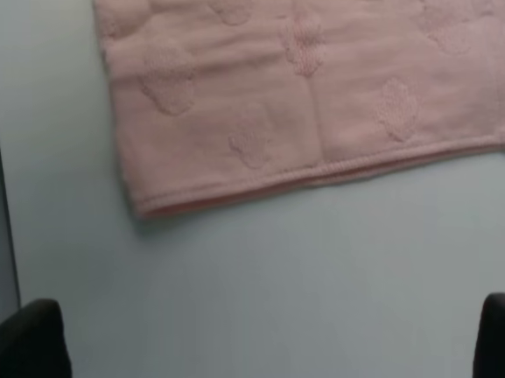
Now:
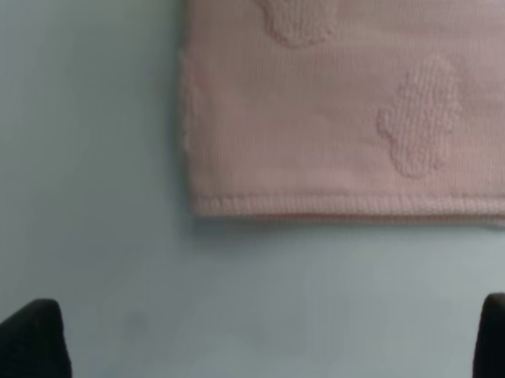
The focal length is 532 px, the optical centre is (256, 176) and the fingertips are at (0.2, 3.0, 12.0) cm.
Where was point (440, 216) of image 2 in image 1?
[277, 186]
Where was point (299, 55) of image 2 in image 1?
[178, 118]
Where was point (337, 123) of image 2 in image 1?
[207, 149]
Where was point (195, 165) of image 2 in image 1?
[131, 187]
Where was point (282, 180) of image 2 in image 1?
[182, 184]
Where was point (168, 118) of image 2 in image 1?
[113, 167]
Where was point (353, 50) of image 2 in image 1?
[207, 108]
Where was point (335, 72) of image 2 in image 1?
[200, 121]
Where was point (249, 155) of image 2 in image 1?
[161, 174]
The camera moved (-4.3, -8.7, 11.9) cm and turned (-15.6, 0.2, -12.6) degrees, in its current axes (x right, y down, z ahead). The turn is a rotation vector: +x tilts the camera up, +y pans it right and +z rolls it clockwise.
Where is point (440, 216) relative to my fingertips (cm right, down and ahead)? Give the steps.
In image 1: (277, 186)
Lens distortion: small
Without the rotation = (277, 186) rotated by (15.6, -0.2, 12.6) degrees = (289, 44)
Shift in y = 44 - 216 = -172 px
Pixels from centre = 44 - 176 = -132 px
Depth = (focal length · move down - pixels from centre · move ahead) / shift = (532 · (-8.7) - (-132) · 11.9) / (-172) = (-4628.4 - (-1570.8)) / (-172) = -3057.6 / (-172) = 17.8 cm
Right of the camera = (x - centre x) · depth / focal length = (440 - 256) · 17.8 / 532 = 6.2 cm
Down from the camera = (y - centre y) · depth / focal length = (216 - 176) · 17.8 / 532 = 1.3 cm
Offset = (right, down, depth) - fingertips = (6.2, 1.3, 17.8) - (0.2, 3.0, 12.0) = (6.0, -1.7, 5.8) cm
Would the fingertips close on that exact spot? no
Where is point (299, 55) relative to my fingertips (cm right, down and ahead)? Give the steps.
In image 1: (178, 118)
Lens distortion: small
Without the rotation = (178, 118) rotated by (15.6, -0.2, 12.6) degrees = (203, -54)
Shift in y = -54 - 55 = -109 px
Pixels from centre = -54 - 176 = -230 px
Depth = (focal length · move down - pixels from centre · move ahead) / shift = (532 · (-8.7) - (-230) · 11.9) / (-109) = (-4628.4 - (-2737)) / (-109) = -1891.4 / (-109) = 17.4 cm
Right of the camera = (x - centre x) · depth / focal length = (299 - 256) · 17.4 / 532 = 1.4 cm
Down from the camera = (y - centre y) · depth / focal length = (55 - 176) · 17.4 / 532 = -4.0 cm
Offset = (right, down, depth) - fingertips = (1.4, -4.0, 17.4) - (0.2, 3.0, 12.0) = (1.2, -7.0, 5.4) cm
Would the fingertips close on that exact spot? no
